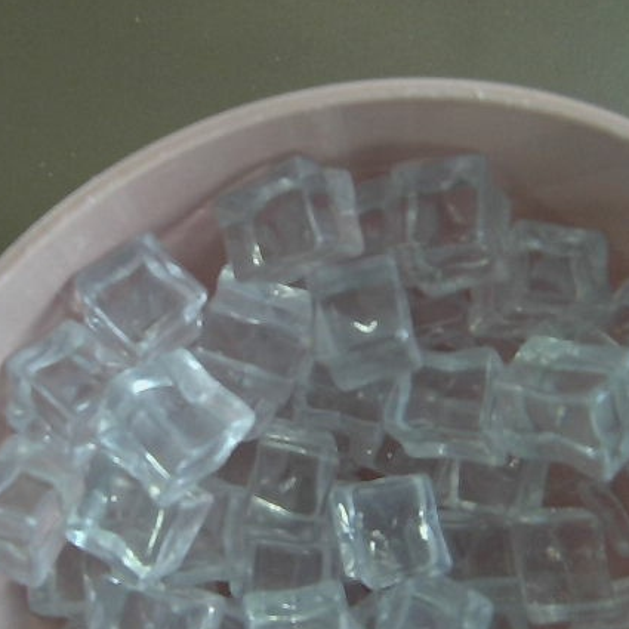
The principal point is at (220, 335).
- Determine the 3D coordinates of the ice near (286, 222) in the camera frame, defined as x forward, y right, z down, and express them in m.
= (0.147, 0.014, -0.024)
